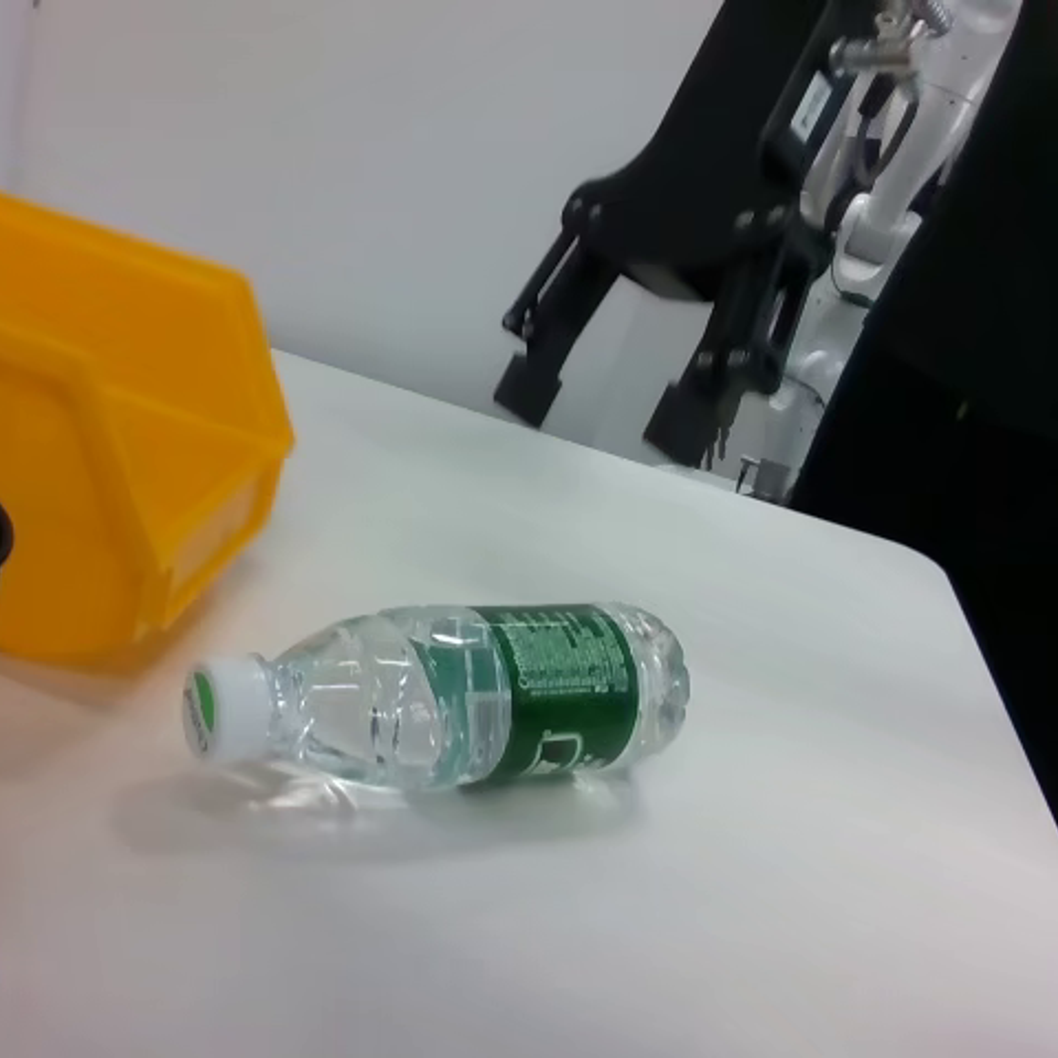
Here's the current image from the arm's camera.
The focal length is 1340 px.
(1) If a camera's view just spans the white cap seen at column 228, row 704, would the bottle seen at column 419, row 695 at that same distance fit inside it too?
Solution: no
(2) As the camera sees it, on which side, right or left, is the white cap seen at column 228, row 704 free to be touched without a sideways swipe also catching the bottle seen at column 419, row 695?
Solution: left
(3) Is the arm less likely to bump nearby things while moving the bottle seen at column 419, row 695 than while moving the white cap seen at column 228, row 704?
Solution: no
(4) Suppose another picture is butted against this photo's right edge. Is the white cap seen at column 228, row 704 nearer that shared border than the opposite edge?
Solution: no
